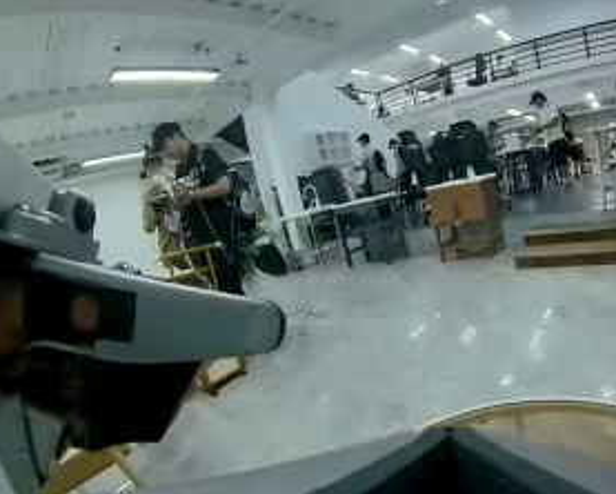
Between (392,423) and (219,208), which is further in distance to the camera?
(219,208)

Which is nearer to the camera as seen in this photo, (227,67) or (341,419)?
(341,419)

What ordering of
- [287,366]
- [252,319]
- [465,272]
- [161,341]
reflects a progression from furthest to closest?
1. [465,272]
2. [287,366]
3. [252,319]
4. [161,341]

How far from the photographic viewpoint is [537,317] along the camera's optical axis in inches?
55.75

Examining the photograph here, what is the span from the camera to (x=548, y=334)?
1229 mm

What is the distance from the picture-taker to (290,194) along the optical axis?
4942mm

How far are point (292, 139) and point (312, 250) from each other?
160.3 cm

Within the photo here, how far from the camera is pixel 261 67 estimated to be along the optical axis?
4.261 metres

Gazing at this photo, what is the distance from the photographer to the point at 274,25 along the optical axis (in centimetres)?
323.1

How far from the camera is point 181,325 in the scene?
136 mm

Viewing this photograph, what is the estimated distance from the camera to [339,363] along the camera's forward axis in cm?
177.5

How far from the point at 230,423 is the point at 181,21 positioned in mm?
3033

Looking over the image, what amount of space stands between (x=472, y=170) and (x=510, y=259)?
1231mm

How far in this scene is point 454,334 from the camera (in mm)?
1604

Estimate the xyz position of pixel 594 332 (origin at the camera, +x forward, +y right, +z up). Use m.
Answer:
(1.074, 1.218, -0.395)

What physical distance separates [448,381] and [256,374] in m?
1.150

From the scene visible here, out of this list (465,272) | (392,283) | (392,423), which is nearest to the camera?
(392,423)

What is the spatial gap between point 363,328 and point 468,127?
8.131 ft

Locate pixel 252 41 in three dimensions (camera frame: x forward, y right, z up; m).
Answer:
(3.552, -0.729, 2.164)

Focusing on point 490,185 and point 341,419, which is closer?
point 341,419

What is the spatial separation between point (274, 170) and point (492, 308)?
12.474 feet

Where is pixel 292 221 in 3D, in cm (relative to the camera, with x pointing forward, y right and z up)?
(491.0, -22.0, 35.2)

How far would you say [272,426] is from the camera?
1433 millimetres
